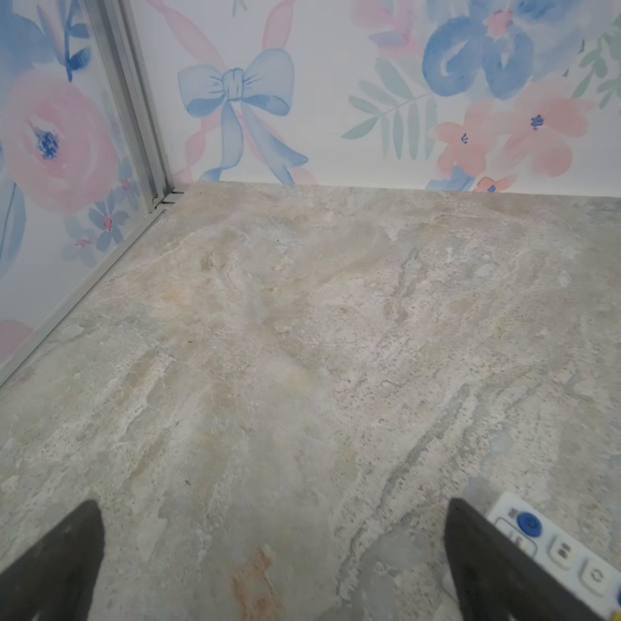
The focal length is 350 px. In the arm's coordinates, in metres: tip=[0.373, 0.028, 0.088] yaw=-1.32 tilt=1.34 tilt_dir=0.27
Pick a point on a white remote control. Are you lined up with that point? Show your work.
White remote control: pixel (610, 593)
Where the gripper would land if lowered vertically: (285, 603)
Offset right in the image ≈ 0.120 m
Offset up in the image ≈ -0.004 m
Image right, in the arm's axes = (cos(yaw), sin(yaw)) = (cos(-1.32), sin(-1.32)) = (0.248, -0.969)
Image up, in the arm's axes = (-sin(yaw), cos(yaw)) = (0.969, 0.248)
Move = offset right · image right + offset up · image up = 0.120 · (0.248, -0.969) + (-0.004) · (0.969, 0.248) = (0.026, -0.117) m
Target = tip + move = (0.373, 0.028) + (0.026, -0.117) = (0.399, -0.089) m
Length of the move = √(0.026² + (-0.117)²) = 0.120 m
Lined up (within 0.02 m)? 0.120 ≥ 0.02, so no
